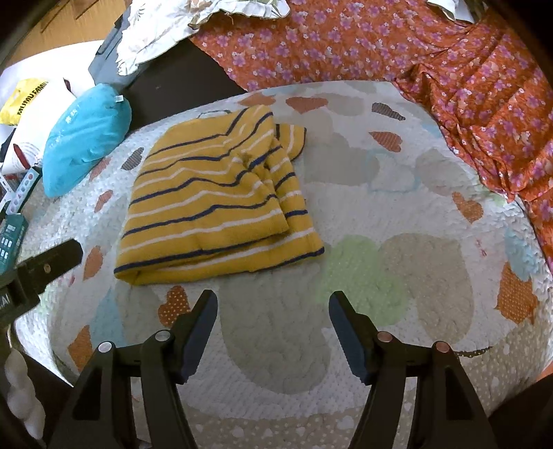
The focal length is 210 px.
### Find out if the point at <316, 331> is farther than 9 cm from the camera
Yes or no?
Yes

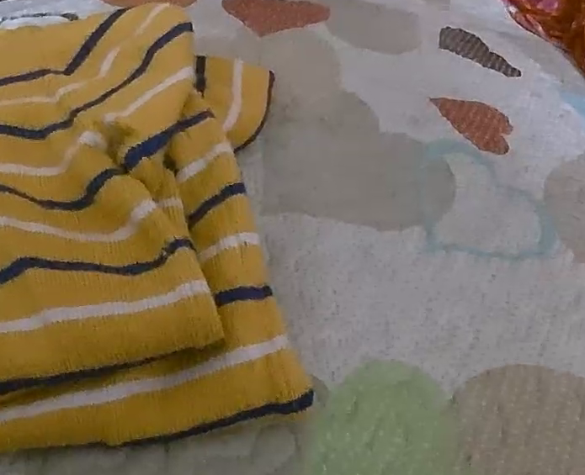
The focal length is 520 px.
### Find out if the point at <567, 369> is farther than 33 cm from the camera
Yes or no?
No

